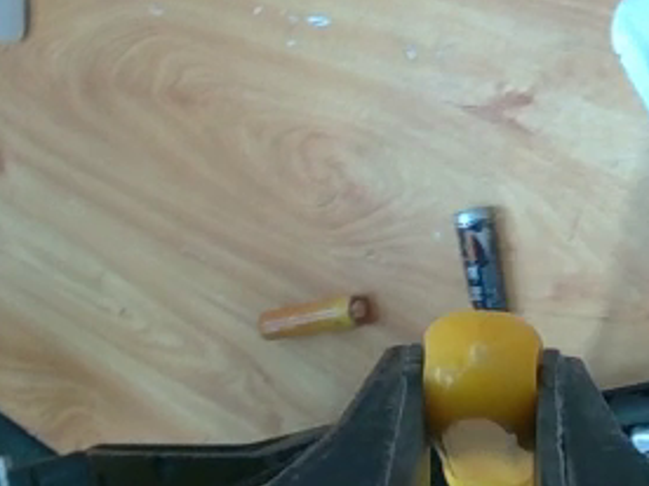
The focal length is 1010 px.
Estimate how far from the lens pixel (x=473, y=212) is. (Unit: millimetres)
281 millimetres
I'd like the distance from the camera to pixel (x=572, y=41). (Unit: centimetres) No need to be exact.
26 centimetres
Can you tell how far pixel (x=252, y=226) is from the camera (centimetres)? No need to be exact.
35 centimetres
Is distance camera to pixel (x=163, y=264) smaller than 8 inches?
no
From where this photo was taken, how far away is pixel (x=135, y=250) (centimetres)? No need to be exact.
40 centimetres
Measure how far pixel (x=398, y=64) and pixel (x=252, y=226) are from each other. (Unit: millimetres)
85 millimetres
